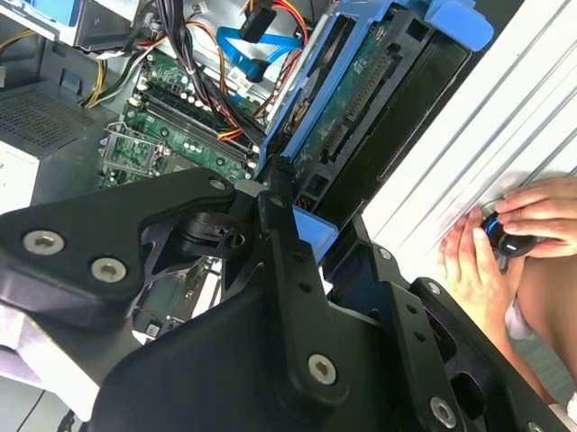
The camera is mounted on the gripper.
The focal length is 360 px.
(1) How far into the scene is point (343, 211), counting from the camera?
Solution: 5.1in
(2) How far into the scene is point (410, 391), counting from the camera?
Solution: 2.7in
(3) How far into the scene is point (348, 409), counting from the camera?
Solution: 2.5in
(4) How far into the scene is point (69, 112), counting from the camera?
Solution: 15.2in
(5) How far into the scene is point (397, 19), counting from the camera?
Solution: 4.1in
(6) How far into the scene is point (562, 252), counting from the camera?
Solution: 17.3in
